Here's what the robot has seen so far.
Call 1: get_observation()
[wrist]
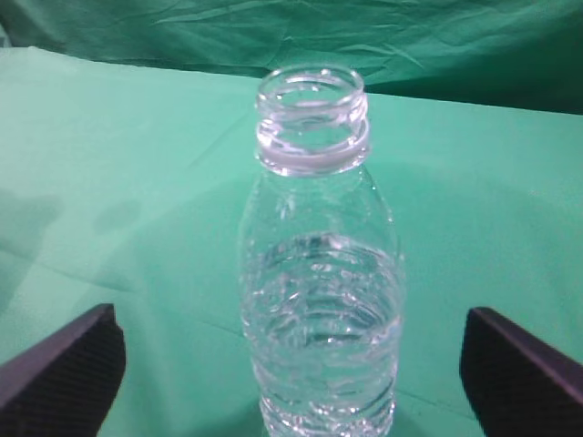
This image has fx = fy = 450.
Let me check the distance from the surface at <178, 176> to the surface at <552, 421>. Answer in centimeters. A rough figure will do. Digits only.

37

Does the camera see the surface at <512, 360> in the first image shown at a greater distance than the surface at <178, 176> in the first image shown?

No

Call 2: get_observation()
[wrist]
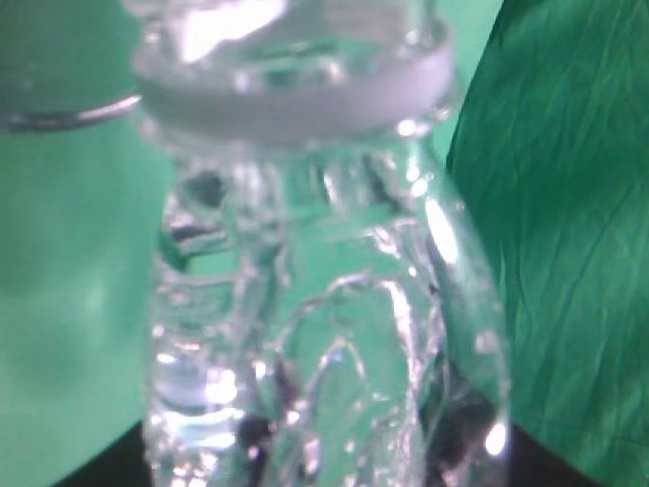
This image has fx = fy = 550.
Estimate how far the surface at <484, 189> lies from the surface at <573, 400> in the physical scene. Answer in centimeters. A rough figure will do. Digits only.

17

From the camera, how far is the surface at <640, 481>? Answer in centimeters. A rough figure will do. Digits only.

36

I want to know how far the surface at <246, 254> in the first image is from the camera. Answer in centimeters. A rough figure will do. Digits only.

32

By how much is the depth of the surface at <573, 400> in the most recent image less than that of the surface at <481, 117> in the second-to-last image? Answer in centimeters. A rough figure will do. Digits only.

7

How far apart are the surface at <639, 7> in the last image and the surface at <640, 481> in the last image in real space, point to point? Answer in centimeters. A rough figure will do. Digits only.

36

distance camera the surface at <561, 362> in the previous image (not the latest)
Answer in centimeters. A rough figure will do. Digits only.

9

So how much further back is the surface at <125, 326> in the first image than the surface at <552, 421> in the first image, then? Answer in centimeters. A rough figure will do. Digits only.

20

